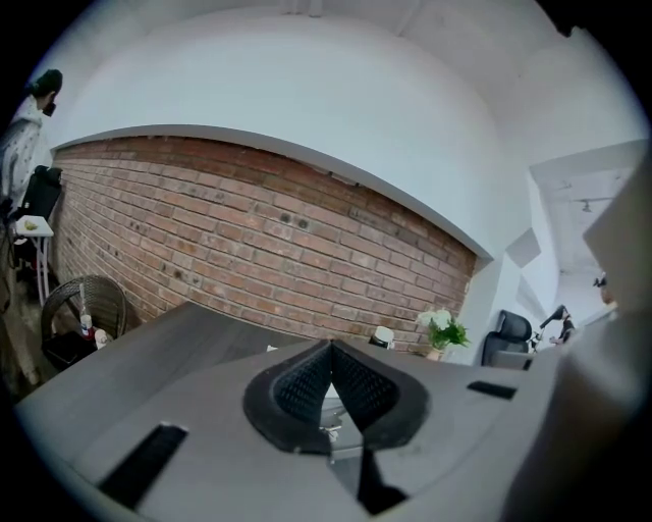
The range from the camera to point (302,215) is 573 millimeters.
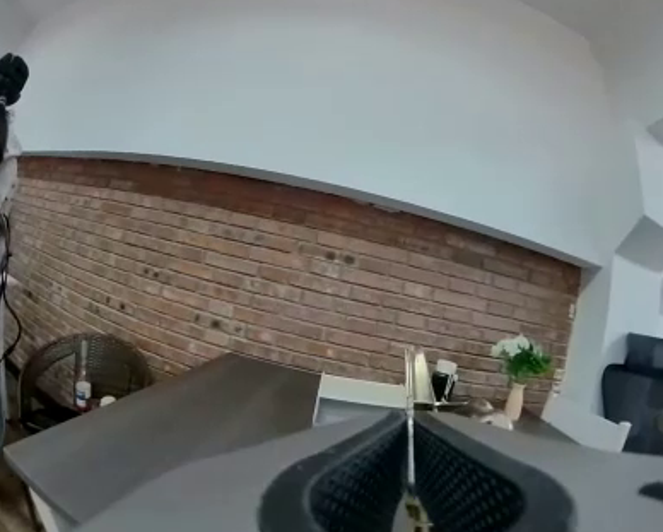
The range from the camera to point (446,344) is 886 millimeters.
